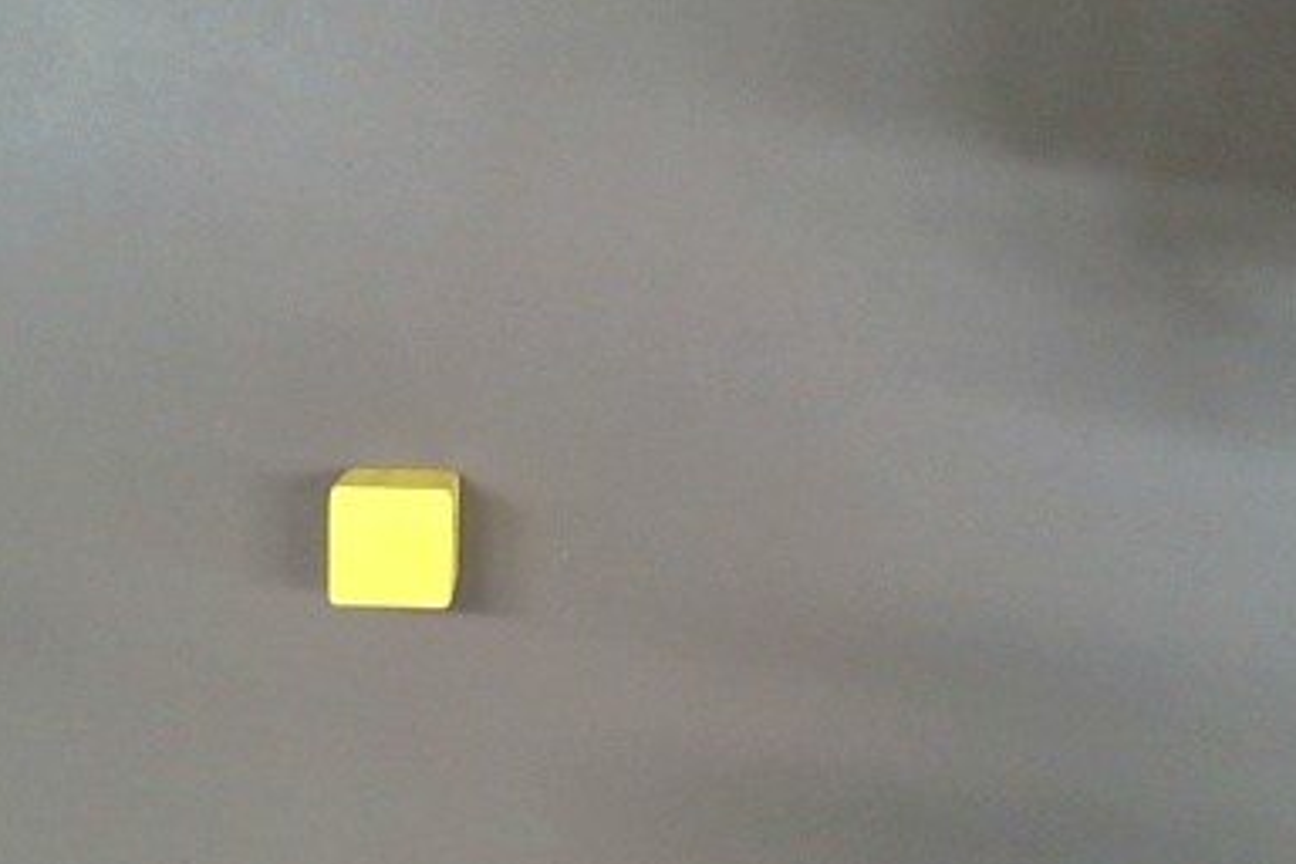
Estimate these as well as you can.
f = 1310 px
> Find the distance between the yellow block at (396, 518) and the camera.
The yellow block at (396, 518) is at a depth of 52 cm.
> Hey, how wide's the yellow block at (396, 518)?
Width-wise, the yellow block at (396, 518) comes in at 5 cm.
